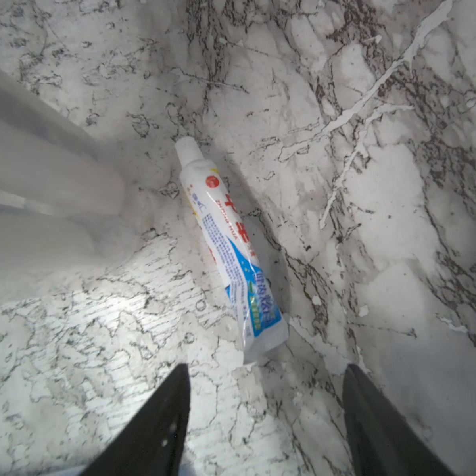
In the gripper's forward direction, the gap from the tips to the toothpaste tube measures 25 millimeters.
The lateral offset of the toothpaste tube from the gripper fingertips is 3 millimeters left.
